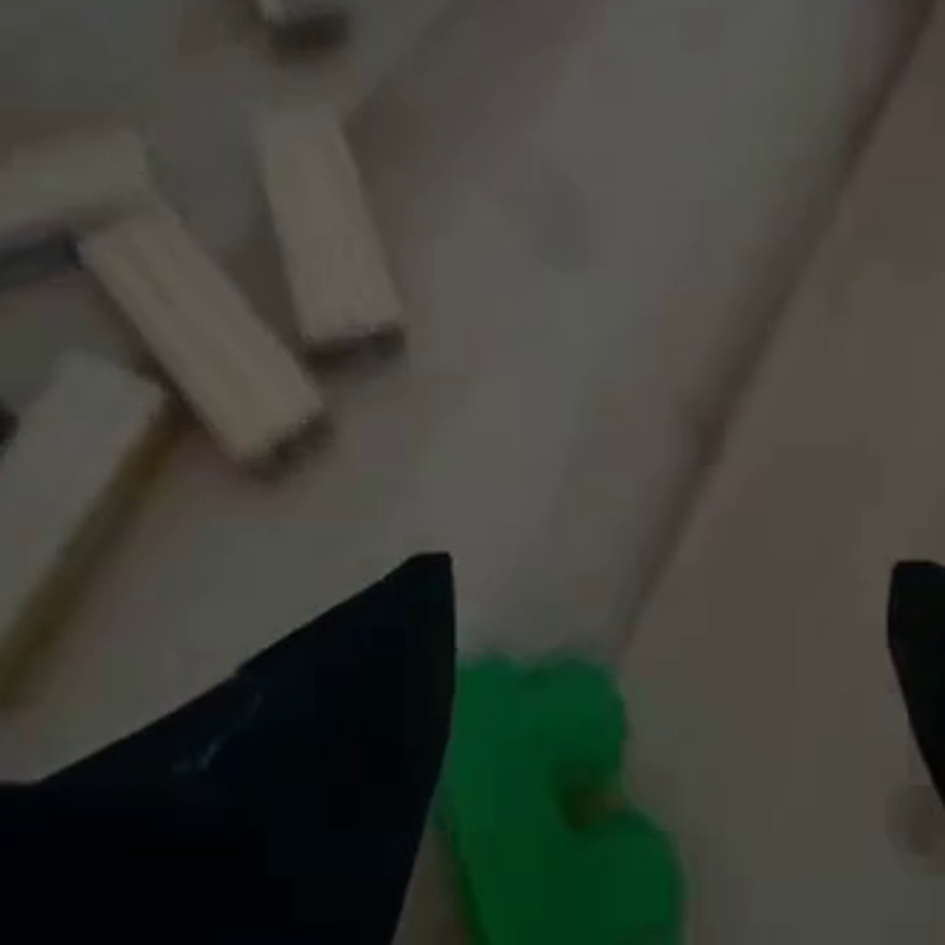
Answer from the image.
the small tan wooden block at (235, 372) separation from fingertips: 16.0 cm
